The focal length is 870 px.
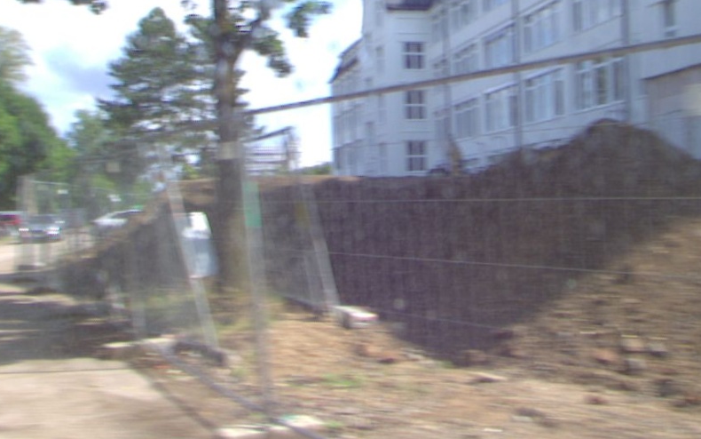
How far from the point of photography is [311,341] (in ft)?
28.3

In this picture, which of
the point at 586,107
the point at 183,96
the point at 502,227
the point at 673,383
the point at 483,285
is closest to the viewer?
the point at 673,383

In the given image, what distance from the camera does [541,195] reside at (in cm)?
952

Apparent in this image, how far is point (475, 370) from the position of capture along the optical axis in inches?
296

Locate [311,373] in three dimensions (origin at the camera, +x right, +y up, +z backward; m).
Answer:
(-0.34, -1.30, -7.67)

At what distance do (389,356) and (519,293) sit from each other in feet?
4.59

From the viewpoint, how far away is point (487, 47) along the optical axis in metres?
60.9

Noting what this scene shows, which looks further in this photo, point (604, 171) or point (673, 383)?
point (604, 171)

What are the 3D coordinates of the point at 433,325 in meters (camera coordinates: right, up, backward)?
(0.83, -1.01, -8.62)

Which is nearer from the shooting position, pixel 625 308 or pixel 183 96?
pixel 625 308

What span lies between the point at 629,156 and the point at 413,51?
64.6 metres

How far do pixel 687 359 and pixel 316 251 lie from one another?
23.8 ft

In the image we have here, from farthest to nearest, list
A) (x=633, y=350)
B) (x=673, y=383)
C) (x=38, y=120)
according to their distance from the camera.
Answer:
(x=38, y=120), (x=633, y=350), (x=673, y=383)

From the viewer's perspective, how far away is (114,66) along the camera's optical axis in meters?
74.5

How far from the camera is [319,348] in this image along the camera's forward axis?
842 cm

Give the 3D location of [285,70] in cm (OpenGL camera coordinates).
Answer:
(-107, 237, -1452)

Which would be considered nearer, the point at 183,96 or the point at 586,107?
the point at 586,107

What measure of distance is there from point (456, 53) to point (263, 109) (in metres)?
63.3

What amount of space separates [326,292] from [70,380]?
431cm

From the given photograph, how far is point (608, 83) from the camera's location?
4487cm

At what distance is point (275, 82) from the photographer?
48.7 ft

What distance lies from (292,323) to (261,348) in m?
0.82

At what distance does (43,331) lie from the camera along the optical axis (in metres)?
10.5
